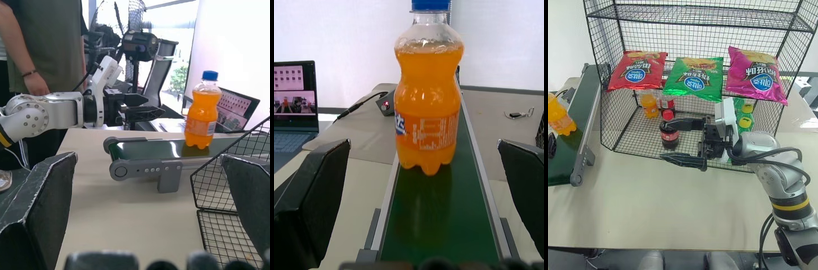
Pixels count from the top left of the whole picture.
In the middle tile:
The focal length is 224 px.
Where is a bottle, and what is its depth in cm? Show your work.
Pixel: (428, 96)
Opposite edges: (427, 175), (429, 12)
Span in pixels = sqrt((429 - 427)^2 + (175 - 12)^2) = 163 px
Actual span ≈ 14.0 cm
Distance from the camera = focal length * actual span / span in pixels = 224 * 14.0 / 163 = 19.2 cm
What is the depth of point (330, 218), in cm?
7.6
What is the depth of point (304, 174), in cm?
6.8
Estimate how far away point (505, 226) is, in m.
0.160
